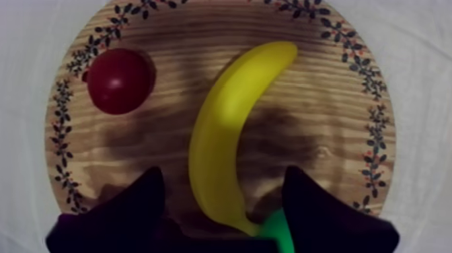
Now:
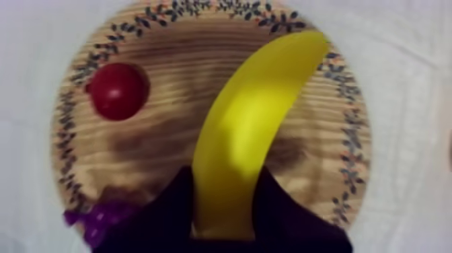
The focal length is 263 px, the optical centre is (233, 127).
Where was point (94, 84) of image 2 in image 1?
[92, 72]
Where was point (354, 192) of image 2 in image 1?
[375, 196]
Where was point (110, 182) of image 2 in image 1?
[109, 182]
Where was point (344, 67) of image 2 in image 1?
[370, 60]
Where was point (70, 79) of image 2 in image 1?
[68, 66]
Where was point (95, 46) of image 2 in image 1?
[96, 29]
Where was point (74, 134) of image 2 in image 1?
[70, 128]
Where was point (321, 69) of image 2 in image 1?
[347, 61]
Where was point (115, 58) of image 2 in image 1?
[117, 43]
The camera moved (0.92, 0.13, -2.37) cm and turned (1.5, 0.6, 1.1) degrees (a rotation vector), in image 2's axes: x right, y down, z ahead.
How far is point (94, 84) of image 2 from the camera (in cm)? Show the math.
Same point in image 1: (92, 72)
Lens distortion: too large to triangulate
Depth: about 17.6 cm
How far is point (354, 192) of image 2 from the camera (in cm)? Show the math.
Same point in image 1: (375, 196)
Lens distortion: too large to triangulate
Depth: about 21.7 cm
